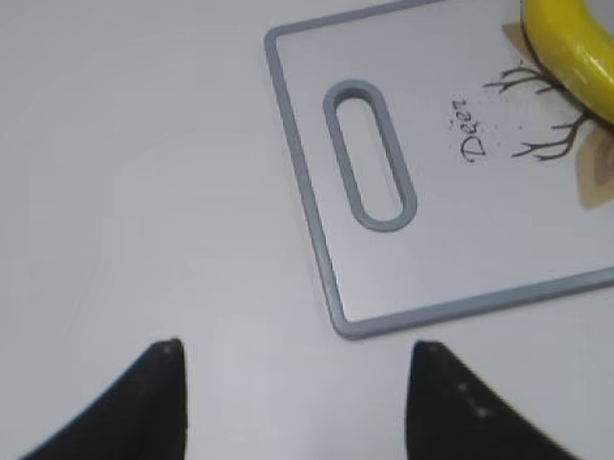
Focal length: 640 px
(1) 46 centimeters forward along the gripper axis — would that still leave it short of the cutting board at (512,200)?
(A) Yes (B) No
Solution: B
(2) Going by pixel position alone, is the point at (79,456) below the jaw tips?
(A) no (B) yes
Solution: B
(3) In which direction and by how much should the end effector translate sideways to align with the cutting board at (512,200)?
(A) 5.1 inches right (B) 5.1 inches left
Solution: A
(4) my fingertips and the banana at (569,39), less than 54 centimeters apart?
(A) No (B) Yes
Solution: B
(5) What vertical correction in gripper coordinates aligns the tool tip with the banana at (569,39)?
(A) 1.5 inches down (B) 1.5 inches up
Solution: B
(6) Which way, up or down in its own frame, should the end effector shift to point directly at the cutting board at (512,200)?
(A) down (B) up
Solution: A
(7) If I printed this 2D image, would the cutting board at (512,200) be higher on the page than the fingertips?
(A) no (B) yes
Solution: B
